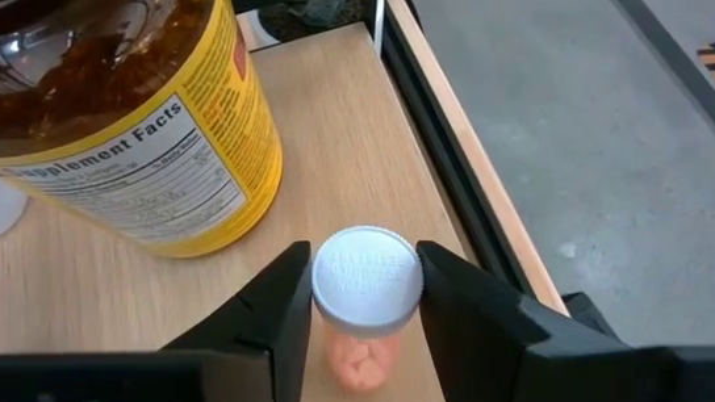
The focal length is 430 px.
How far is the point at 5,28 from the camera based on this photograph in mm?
65

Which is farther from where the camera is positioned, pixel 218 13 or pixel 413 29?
pixel 413 29

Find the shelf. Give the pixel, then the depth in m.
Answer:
[72, 301], 0.161 m

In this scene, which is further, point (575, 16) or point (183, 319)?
point (575, 16)

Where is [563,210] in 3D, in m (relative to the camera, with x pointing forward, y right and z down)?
(1.212, 0.564, 0.027)

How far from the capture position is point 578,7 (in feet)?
4.787

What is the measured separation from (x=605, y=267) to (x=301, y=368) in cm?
127.0

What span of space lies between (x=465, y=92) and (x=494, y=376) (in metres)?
1.349

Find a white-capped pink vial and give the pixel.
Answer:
[363, 302]

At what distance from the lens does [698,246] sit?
1195 mm

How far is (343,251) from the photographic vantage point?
10.3 centimetres

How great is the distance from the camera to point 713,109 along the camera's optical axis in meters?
1.341

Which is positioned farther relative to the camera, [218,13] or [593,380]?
[218,13]

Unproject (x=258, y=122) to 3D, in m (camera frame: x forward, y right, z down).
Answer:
(0.132, -0.031, -0.024)

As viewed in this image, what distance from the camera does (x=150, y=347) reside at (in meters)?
0.156

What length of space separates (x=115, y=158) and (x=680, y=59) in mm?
1748

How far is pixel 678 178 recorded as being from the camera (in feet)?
4.141

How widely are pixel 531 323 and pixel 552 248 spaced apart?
3.989 ft

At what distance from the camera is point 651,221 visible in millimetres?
1212
